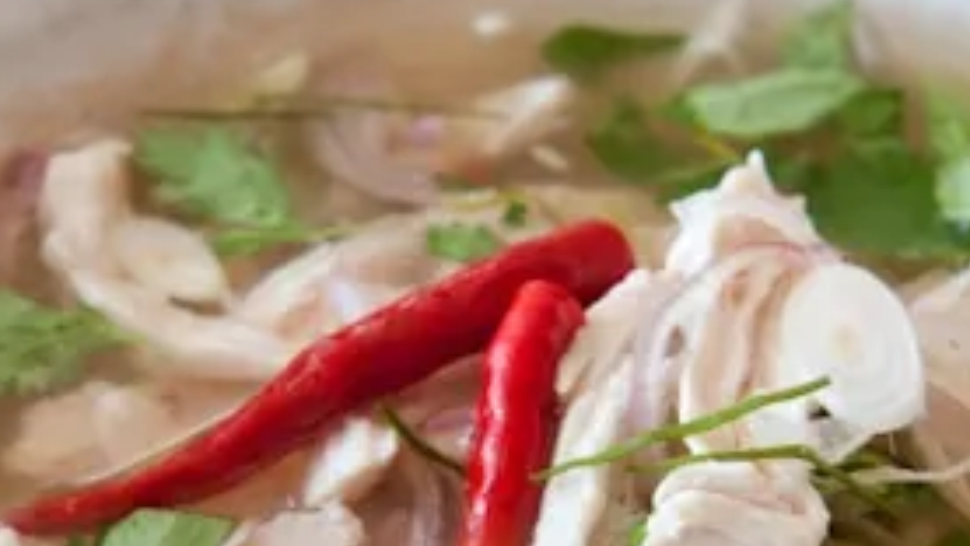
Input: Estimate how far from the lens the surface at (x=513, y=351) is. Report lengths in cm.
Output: 36.0 cm.
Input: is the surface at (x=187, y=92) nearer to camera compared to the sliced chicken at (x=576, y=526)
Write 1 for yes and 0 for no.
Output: 0
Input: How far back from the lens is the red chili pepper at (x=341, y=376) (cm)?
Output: 36.5 cm.
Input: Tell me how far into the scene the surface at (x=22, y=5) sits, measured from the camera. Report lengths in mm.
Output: 405 mm.
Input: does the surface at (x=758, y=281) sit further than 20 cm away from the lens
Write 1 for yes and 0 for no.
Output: 1
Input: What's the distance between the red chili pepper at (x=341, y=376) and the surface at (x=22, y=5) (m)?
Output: 0.068 m.
